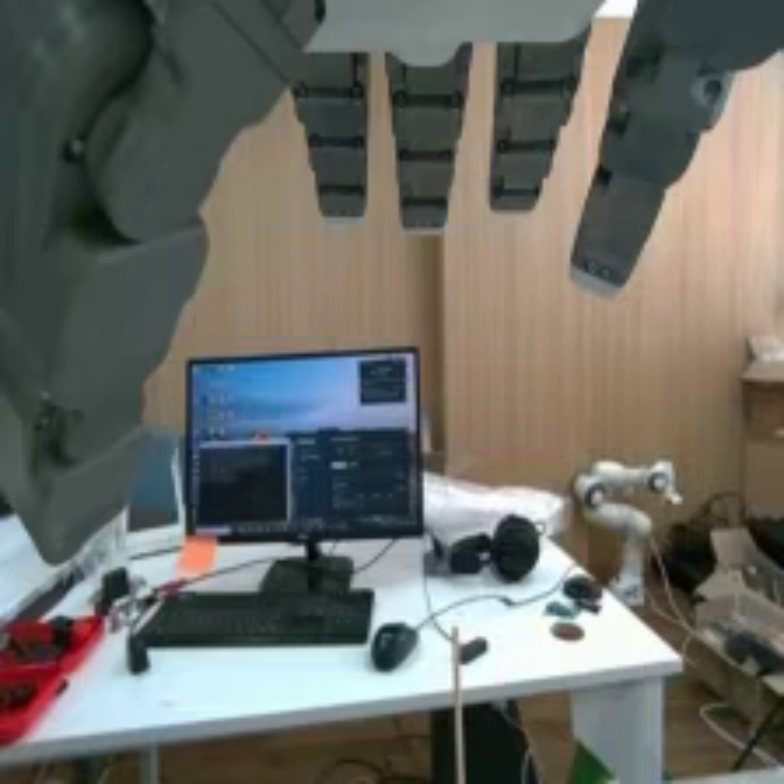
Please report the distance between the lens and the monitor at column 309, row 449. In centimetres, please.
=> 109.9 cm.
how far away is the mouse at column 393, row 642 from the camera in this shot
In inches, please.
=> 31.8 in.
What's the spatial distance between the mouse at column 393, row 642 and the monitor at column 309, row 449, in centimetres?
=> 41.3 cm.
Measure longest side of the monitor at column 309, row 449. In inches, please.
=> 21.1 in.
